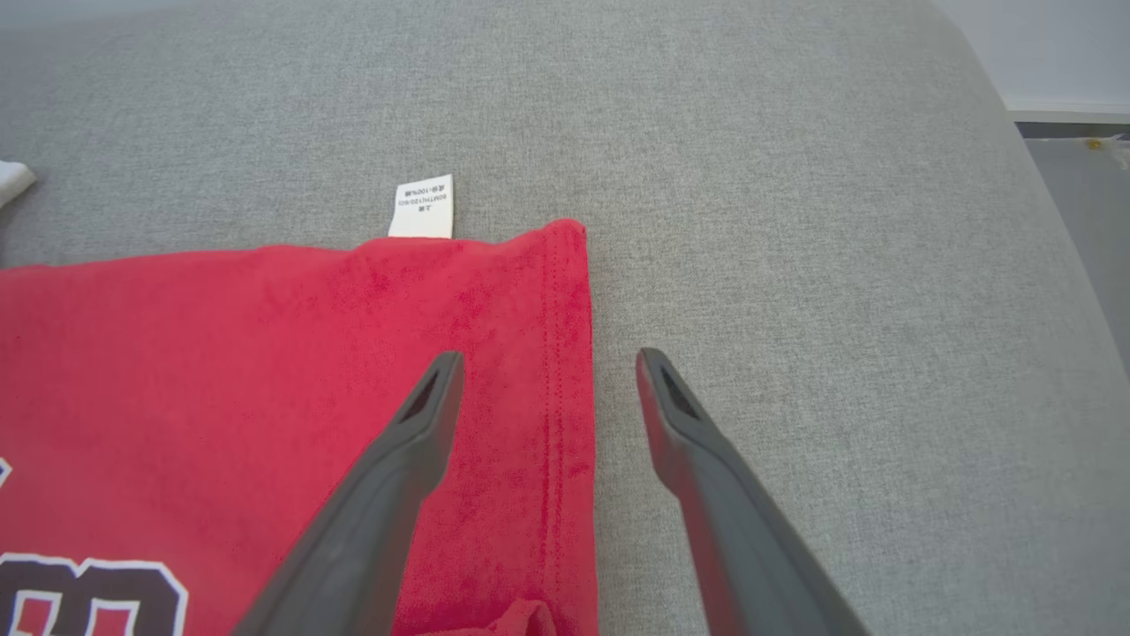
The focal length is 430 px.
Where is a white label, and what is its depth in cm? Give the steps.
Location: (424, 208)
Edge pixels: (395, 206), (453, 206)
Size in pixels = 453 - 395 = 58 px
Physical size ≈ 2.6 cm
Distance from the camera = focal length * physical size / size in pixels = 430 * 2.6 / 58 = 19.3 cm
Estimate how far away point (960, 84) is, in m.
0.250
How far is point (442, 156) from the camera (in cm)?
20.2
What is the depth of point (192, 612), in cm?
14.0
